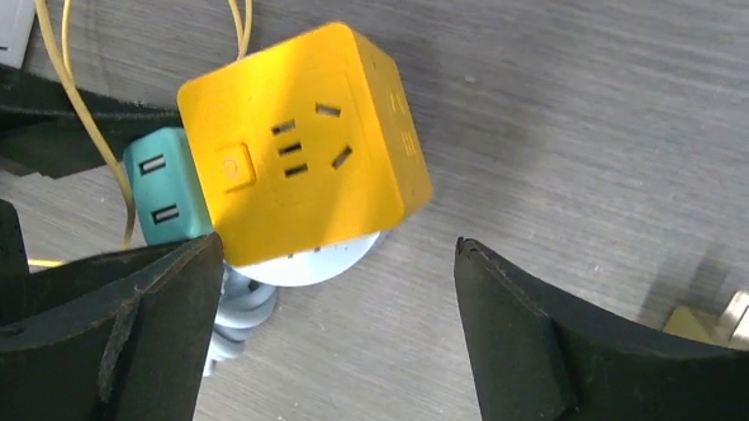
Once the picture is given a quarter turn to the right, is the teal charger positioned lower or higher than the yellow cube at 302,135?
higher
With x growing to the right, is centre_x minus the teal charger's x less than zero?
no
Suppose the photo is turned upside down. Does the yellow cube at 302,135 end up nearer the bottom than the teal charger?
yes
